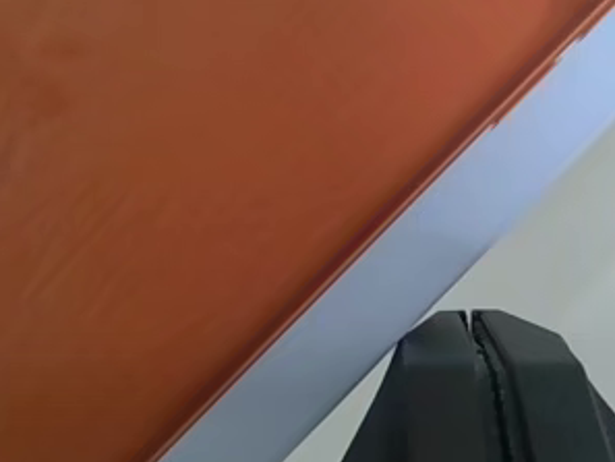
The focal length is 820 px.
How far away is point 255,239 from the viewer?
97 mm

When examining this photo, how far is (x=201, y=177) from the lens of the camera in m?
0.098

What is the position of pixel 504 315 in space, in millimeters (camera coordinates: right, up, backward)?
(22, -10, -90)

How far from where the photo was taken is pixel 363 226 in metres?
0.097

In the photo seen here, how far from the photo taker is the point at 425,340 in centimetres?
8.5

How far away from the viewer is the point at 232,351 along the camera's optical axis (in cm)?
9.5

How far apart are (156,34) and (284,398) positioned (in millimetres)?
45

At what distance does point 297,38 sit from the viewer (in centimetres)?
9.9

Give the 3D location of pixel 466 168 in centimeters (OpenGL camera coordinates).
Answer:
(1.8, 0.7, -8.9)

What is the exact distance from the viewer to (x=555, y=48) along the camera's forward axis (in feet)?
0.310

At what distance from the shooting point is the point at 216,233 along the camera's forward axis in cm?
9.7

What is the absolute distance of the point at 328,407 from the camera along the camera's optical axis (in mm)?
88

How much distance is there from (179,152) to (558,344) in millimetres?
48

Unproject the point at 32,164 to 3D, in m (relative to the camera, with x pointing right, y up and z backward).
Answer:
(-0.031, 0.007, -0.098)

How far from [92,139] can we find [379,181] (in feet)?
0.110

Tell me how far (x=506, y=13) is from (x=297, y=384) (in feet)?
0.164

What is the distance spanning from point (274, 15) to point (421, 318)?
0.040m

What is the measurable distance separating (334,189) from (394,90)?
0.55 inches
